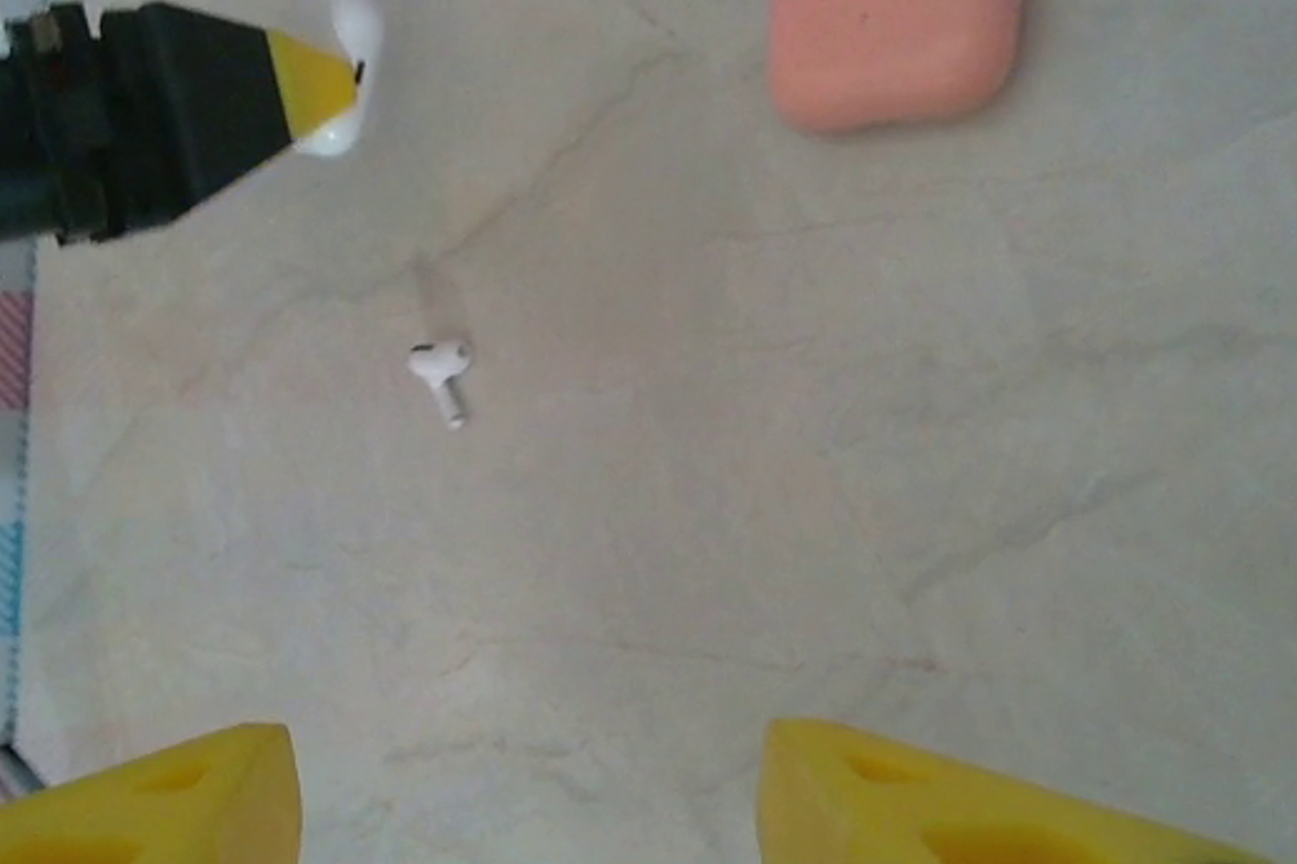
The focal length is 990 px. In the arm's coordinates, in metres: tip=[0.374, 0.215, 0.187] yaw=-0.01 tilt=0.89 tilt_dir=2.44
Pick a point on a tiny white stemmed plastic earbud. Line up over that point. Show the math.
Tiny white stemmed plastic earbud: at (444, 379)
Where the gripper would land: (1066, 587)
Error right in the image ≈ -0.202 m
Error up in the image ≈ 0.060 m
Image right, in the arm's axes = (cos(yaw), sin(yaw)) = (cos(-0.01), sin(-0.01)) = (1.000, -0.010)
Image up, in the arm's axes = (-sin(yaw), cos(yaw)) = (0.010, 1.000)
Move = error right * image right + error up * image up = -0.202 * (1.000, -0.010) + 0.060 * (0.010, 1.000) = (-0.201, 0.062) m
Goal = tip + move = (0.374, 0.215) + (-0.201, 0.062) = (0.173, 0.277) m
Distance to move = sqrt((-0.201)^2 + 0.062^2) = 0.210 m
Lined up to begin with (within 0.02 m)? 0.210 >= 0.02, so no
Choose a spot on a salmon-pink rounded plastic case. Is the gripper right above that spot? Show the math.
Salmon-pink rounded plastic case: at (897, 18)
Where the gripper would land: (1066, 587)
Error right in the image ≈ -0.023 m
Error up in the image ≈ 0.130 m
Image right, in the arm's axes = (cos(yaw), sin(yaw)) = (cos(-0.01), sin(-0.01)) = (1.000, -0.010)
Image up, in the arm's axes = (-sin(yaw), cos(yaw)) = (0.010, 1.000)
Move = error right * image right + error up * image up = -0.023 * (1.000, -0.010) + 0.130 * (0.010, 1.000) = (-0.022, 0.130) m
Goal = tip + move = (0.374, 0.215) + (-0.022, 0.130) = (0.352, 0.345) m
Distance to move = sqrt((-0.022)^2 + 0.130^2) = 0.132 m
Lined up (within 0.02 m)? 0.132 >= 0.02, so no
